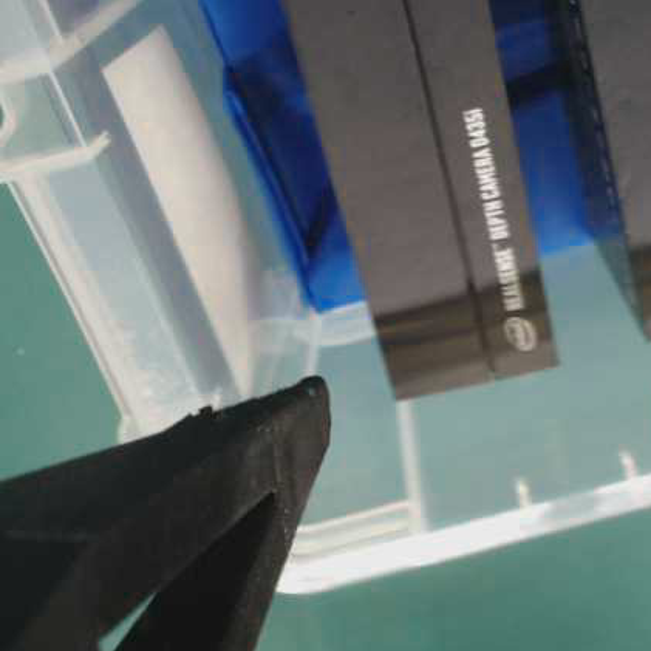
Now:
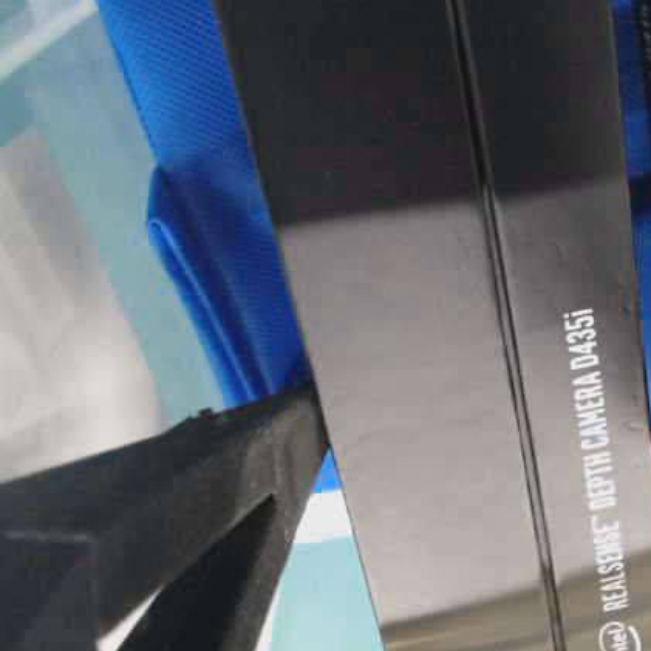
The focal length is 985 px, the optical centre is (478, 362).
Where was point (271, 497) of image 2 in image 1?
on the gripper
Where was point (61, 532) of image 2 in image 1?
on the gripper
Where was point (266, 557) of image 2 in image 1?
on the gripper
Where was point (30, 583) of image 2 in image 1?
on the gripper
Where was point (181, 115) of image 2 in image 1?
[240, 29]
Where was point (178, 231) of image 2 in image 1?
[242, 102]
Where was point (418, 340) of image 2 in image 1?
[397, 128]
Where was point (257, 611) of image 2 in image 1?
on the gripper
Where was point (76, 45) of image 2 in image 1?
out of view
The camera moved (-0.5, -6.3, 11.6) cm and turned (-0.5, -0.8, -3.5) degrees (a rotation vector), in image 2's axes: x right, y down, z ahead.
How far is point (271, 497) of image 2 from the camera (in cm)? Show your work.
Same point in image 1: it moves with the camera, so can't triangulate
Depth: about 14.1 cm
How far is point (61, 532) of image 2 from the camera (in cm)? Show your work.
Same point in image 1: it moves with the camera, so can't triangulate
Depth: about 9.4 cm
